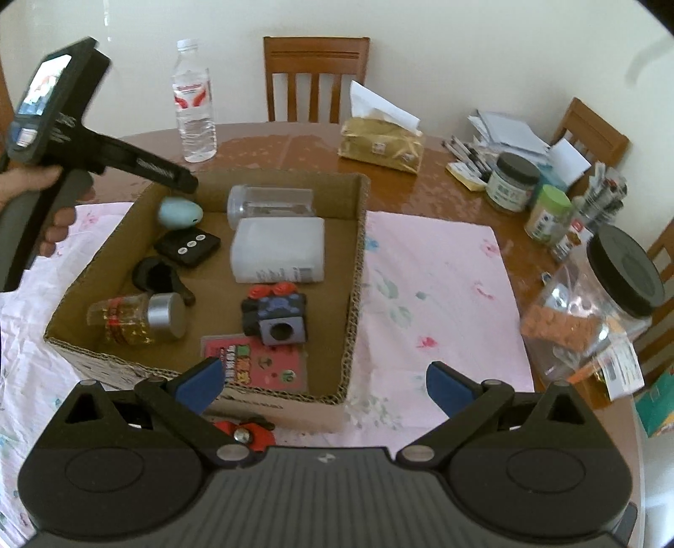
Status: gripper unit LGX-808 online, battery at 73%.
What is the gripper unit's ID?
The gripper unit's ID is LGX-808.
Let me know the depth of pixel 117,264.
Approximately 27.4 cm
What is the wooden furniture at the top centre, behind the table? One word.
Chair
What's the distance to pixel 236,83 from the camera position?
Approximately 103.0 cm
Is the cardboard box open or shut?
Open
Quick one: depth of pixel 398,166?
Approximately 46.0 cm
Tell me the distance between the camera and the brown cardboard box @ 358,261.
Approximately 23.6 cm
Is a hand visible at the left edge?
Yes, holding a black device.
